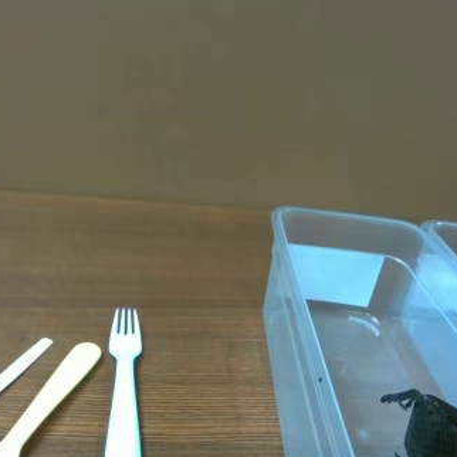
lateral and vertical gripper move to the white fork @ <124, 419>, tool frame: left by 1.7 inches; down by 6.2 inches
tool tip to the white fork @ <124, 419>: 8.8 inches
